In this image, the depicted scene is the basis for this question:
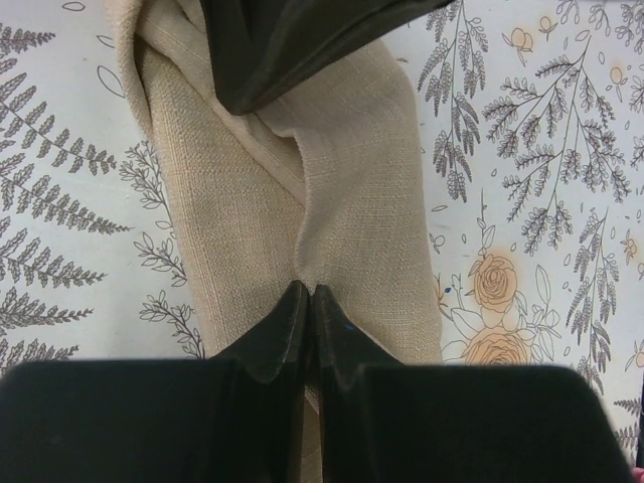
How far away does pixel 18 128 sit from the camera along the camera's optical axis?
125 millimetres

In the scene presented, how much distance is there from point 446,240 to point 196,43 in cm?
12.8

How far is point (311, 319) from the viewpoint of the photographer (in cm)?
11.0

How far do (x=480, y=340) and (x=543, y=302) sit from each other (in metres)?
0.04

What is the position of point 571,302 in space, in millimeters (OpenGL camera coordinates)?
(134, -30, -204)

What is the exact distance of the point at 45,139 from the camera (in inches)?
5.04

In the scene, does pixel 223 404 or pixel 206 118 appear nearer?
pixel 223 404

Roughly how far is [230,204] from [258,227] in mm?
12

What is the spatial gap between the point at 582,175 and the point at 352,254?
14.9cm

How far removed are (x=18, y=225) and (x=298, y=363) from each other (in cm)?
10.8

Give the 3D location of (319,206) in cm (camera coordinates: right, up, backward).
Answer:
(0.2, 1.3, -13.9)

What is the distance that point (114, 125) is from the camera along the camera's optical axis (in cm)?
13.4

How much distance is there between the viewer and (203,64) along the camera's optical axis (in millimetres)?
130

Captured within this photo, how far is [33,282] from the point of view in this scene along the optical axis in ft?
0.42

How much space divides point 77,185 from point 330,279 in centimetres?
9.2

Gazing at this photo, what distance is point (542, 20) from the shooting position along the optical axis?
0.645 feet

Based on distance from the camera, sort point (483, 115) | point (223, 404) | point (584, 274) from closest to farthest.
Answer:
point (223, 404) → point (483, 115) → point (584, 274)

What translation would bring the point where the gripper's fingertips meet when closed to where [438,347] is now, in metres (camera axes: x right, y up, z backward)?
(0.052, -0.024, -0.011)

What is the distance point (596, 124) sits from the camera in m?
0.21

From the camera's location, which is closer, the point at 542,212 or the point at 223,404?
the point at 223,404

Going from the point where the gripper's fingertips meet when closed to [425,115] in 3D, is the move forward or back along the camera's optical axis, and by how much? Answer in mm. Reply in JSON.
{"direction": "forward", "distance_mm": 25}

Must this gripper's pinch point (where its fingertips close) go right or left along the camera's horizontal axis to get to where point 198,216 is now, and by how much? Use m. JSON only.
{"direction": "left", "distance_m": 0.038}

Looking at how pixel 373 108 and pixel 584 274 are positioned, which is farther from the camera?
pixel 584 274

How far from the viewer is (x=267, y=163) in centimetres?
14.0

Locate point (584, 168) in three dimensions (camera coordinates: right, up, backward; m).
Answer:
(0.143, 0.041, -0.207)

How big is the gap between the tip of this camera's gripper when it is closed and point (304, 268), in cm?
1.2

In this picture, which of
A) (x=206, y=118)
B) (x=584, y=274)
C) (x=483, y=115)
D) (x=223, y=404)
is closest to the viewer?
(x=223, y=404)
